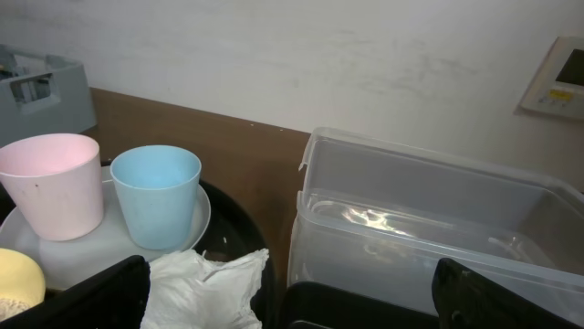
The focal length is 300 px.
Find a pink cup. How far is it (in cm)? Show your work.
Pixel: (49, 163)
Edges: (47, 134), (55, 241)
Apparent size = sqrt((55 - 47)^2 + (241 - 134)^2) = 107 px
Actual size: about 10.2 cm
Depth = focal length * actual size / apparent size = 300 * 10.2 / 107 = 28.6 cm
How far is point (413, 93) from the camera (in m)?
0.557
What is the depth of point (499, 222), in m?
0.403
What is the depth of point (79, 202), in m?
0.266
